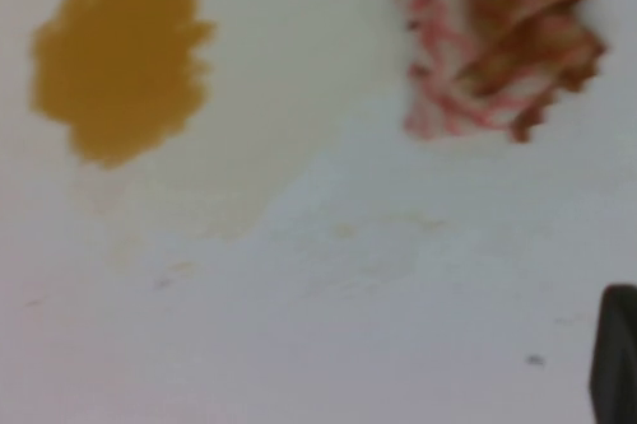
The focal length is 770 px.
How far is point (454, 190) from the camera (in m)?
0.390
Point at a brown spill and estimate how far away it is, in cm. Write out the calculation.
Pixel: (117, 73)
Edge pixels: (33, 106), (203, 21)
Apparent size = √((203 − 33)² + (106 − 21)²) = 190 px
True size ≈ 12.2 cm
Distance = focal length × true size / apparent size = 770 × 12.2 / 190 = 49.4 cm
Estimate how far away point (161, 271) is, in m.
0.430
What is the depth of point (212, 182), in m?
0.433
